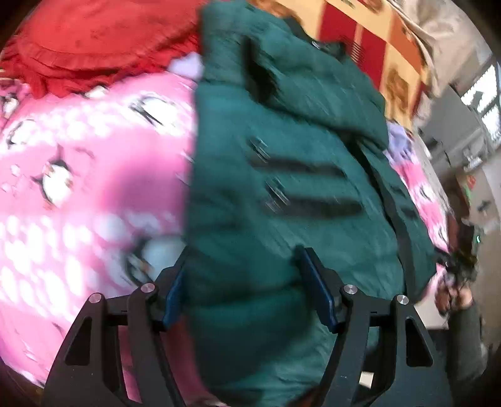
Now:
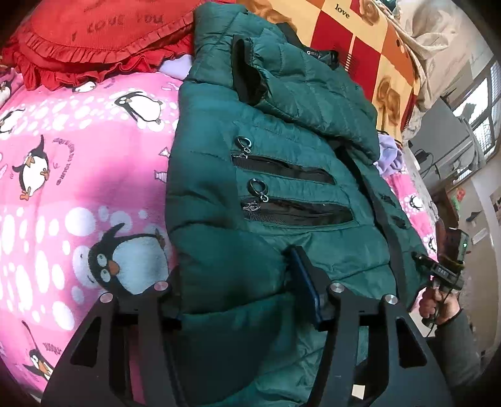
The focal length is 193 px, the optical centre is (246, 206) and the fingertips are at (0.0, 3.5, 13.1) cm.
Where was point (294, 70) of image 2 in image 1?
[302, 66]
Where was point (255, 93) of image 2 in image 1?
[265, 91]
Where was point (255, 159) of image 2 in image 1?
[268, 158]
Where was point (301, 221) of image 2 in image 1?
[314, 216]
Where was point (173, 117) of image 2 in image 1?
[189, 119]
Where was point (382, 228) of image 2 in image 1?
[391, 220]
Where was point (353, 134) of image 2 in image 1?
[363, 126]
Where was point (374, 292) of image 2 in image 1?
[384, 283]
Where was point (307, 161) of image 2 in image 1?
[319, 156]
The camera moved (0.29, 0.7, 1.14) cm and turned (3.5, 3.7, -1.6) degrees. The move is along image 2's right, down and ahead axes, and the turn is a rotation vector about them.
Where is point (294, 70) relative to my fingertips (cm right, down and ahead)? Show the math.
Match in image 1: (302, 66)
Lens distortion: too large to triangulate
Depth ≈ 22.9 cm
Right of the camera ≈ 7.1 cm
Down from the camera ≈ -20.3 cm
From the fingertips = (right, down, depth) - fingertips = (7.1, -20.3, 22.9) - (0.0, 3.5, 13.1) = (7.1, -23.8, 9.8) cm
Between the fingers? no
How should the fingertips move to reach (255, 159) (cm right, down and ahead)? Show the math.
Match in image 1: (268, 158)
Lens distortion: small
Corrected for the turn = (268, 158) rotated by (-3.5, -3.7, 1.6) degrees = (256, 171)
Shift in y = 171 - 159 = 12 px
Pixels from centre = 171 - 206 = -35 px
Depth = (focal length · move down - pixels from centre · move ahead) / shift = (193 · 0.7 - (-35) · 1.14) / 12 = (135.1 - (-39.9)) / 12 = 175 / 12 = 14.6 cm
Right of the camera = (x - centre x) · depth / focal length = (255 - 246) · 14.6 / 193 = 0.7 cm
Down from the camera = (y - centre y) · depth / focal length = (159 - 206) · 14.6 / 193 = -3.6 cm
From the fingertips = (right, down, depth) - fingertips = (0.7, -3.6, 14.6) - (0.0, 3.5, 13.1) = (0.7, -7.1, 1.5) cm
Between the fingers? no
